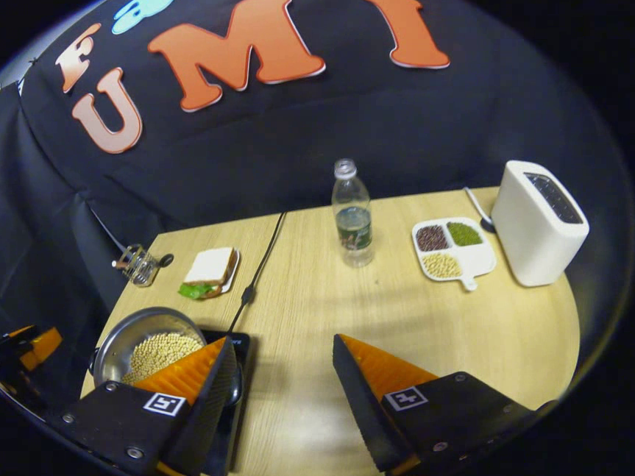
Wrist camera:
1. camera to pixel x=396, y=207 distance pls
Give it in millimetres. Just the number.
596
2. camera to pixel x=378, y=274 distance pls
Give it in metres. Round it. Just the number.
0.45
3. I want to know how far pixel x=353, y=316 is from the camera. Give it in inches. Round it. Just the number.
15
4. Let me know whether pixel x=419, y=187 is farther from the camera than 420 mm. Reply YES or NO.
YES
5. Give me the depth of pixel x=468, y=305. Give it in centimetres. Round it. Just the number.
34
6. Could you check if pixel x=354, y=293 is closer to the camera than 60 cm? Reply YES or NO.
YES
